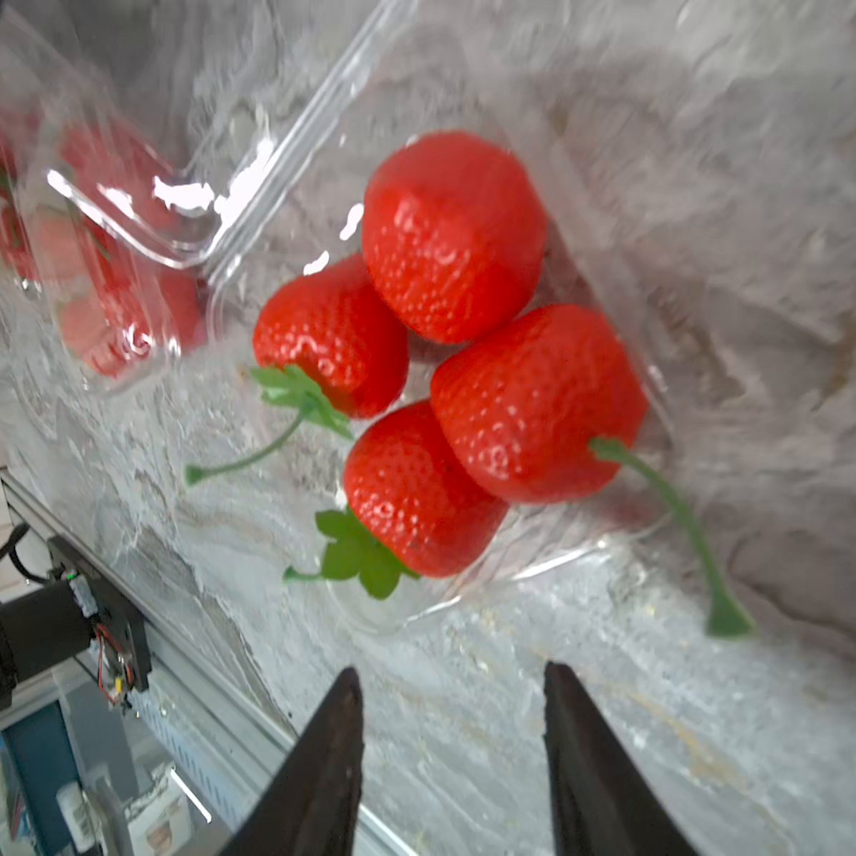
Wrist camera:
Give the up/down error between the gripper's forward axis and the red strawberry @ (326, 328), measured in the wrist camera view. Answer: 5.6 centimetres up
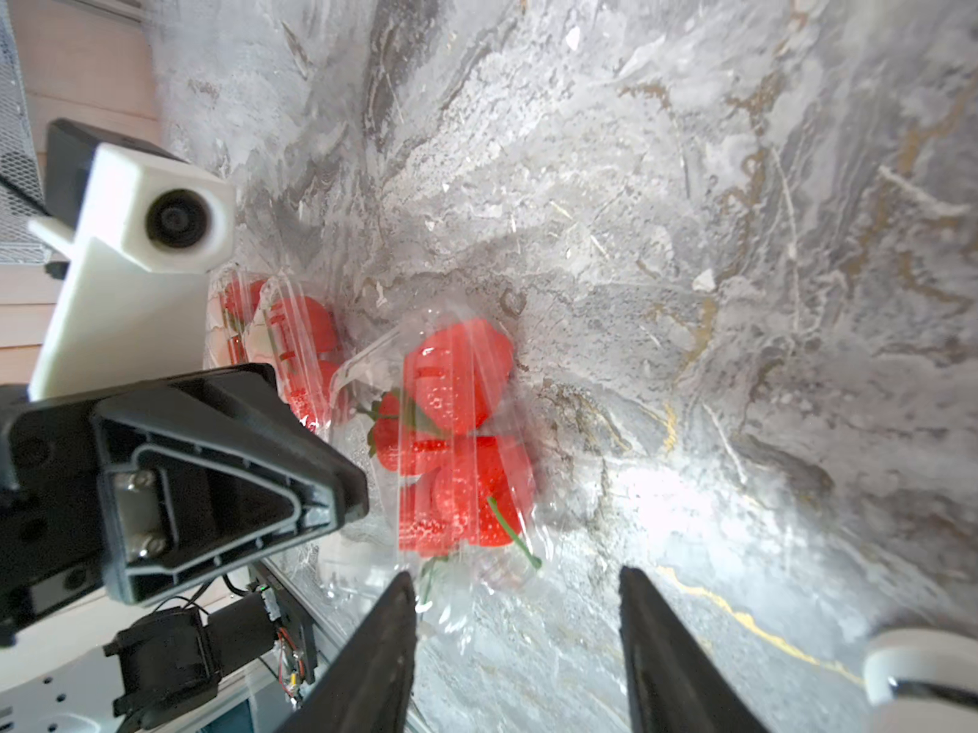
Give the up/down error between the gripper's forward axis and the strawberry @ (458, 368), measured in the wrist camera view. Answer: 1.6 centimetres up
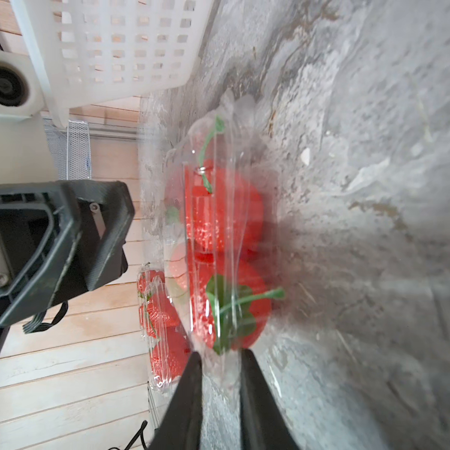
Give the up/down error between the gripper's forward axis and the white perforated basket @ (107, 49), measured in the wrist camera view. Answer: 10.8 centimetres up
